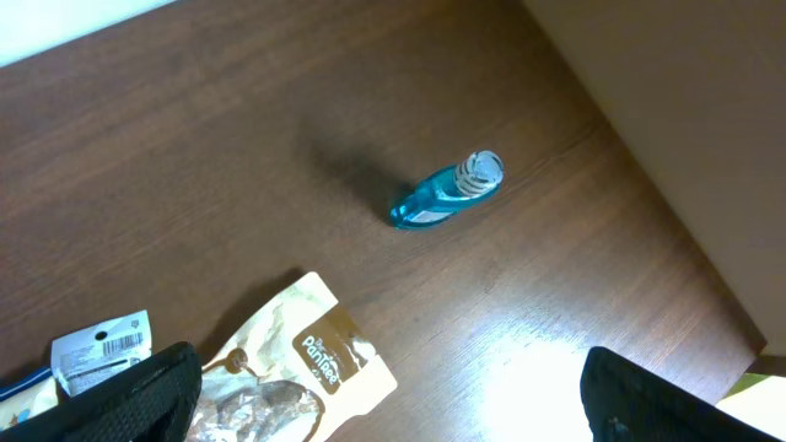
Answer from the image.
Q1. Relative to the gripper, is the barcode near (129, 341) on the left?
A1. yep

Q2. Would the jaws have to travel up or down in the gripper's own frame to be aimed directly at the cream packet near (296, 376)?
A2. down

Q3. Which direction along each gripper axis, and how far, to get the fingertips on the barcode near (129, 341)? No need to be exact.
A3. left 0.25 meters / down 0.19 meters / forward 0.22 meters

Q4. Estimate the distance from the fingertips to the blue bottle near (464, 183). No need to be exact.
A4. ~0.25 meters

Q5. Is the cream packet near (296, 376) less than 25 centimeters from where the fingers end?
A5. nope

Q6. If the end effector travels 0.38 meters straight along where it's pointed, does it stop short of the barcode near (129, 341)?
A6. nope

